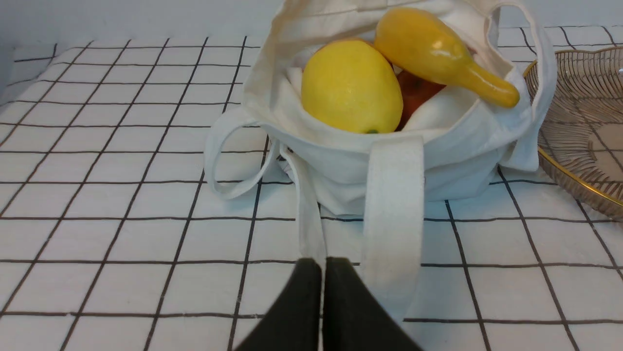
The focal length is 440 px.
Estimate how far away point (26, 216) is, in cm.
32.8
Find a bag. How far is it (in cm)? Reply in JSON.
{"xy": [392, 177], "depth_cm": 19.3}
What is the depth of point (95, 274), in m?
0.29
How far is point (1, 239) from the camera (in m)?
0.31
